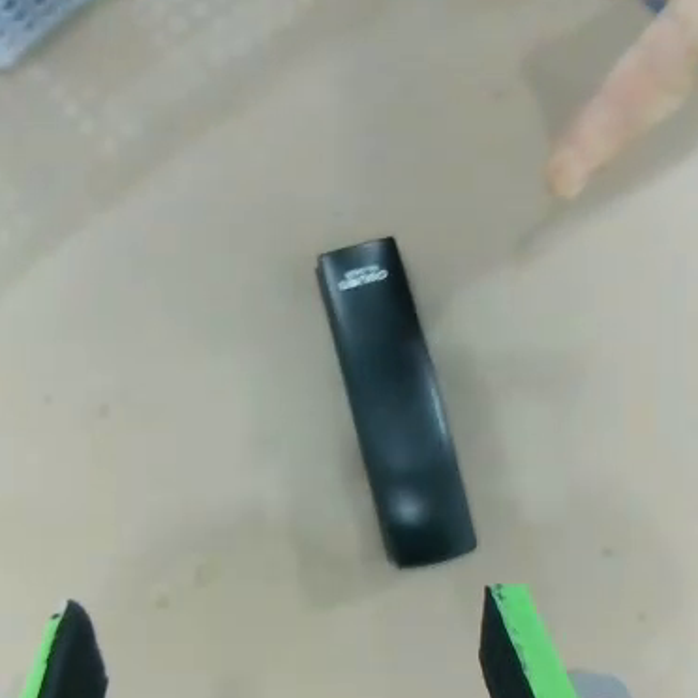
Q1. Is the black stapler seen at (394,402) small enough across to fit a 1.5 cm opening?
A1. no

